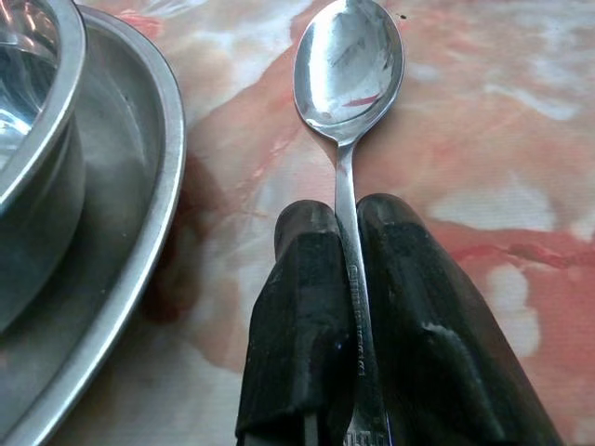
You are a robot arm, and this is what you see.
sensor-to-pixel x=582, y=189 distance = 0.103 metres
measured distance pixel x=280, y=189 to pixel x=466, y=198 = 0.054 metres
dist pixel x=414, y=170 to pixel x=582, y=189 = 0.045 metres
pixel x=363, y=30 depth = 0.114 metres
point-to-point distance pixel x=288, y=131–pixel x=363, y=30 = 0.038 metres
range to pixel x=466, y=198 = 0.108 metres
